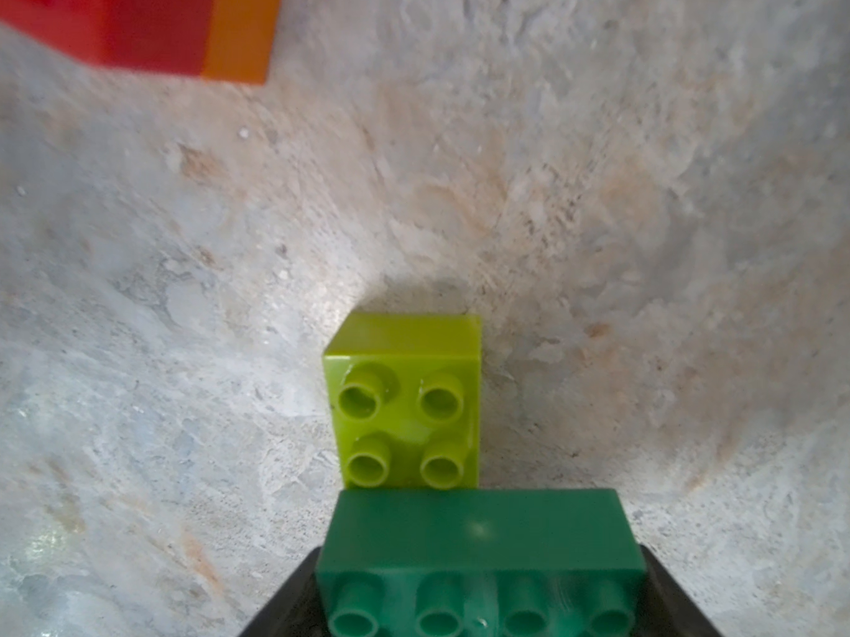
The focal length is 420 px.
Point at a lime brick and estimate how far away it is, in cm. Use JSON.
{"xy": [410, 403], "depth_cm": 8.4}
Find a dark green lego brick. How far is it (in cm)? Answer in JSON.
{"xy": [476, 577], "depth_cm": 7.6}
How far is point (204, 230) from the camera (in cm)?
9.5
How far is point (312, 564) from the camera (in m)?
0.085
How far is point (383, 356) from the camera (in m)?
0.081
